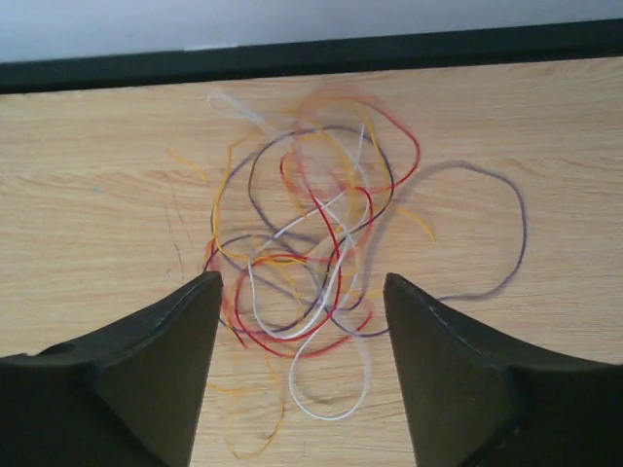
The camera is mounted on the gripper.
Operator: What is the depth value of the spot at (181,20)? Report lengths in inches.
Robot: Looks like 11.5 inches.
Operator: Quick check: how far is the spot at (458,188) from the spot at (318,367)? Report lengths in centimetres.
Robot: Looks like 16.4 centimetres.
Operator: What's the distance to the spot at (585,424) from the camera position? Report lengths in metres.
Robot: Somewhere near 0.048 metres.
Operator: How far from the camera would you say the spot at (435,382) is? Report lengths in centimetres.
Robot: Roughly 9.4 centimetres.
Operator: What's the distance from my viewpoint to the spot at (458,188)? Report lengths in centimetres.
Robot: The camera is 27.5 centimetres from the spot at (458,188).
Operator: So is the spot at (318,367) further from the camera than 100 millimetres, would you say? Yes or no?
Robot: Yes
